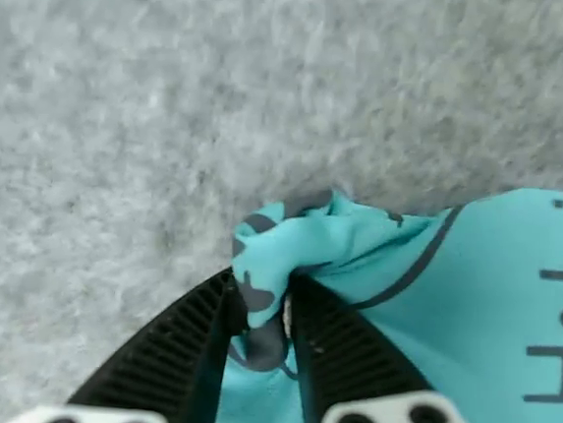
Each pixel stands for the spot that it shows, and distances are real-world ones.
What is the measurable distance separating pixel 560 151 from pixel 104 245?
12.6 centimetres

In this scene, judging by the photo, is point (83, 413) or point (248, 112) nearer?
point (83, 413)

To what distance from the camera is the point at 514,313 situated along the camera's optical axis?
12.3 cm

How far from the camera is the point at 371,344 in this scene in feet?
0.309

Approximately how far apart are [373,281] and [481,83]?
0.059 m

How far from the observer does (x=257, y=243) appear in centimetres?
11.0

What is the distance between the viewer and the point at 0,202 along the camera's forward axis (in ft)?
0.385

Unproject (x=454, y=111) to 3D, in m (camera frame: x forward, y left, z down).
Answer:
(0.117, -0.045, -0.026)

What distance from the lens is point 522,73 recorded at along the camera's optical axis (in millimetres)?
115

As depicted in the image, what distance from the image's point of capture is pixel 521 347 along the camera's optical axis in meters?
0.126

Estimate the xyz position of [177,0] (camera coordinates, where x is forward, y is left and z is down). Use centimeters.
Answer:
(10.6, 2.5, -5.0)

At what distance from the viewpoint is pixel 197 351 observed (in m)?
0.094

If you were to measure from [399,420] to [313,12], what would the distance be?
90mm

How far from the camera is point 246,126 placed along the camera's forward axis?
0.379 ft

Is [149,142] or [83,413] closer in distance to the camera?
[83,413]

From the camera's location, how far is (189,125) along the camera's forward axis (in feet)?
0.376

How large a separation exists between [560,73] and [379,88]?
47mm

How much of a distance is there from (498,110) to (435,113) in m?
0.016

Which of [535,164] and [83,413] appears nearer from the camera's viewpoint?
[83,413]

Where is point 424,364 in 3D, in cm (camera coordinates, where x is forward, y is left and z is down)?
(12.9, -4.1, 4.3)

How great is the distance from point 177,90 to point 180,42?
0.45 inches
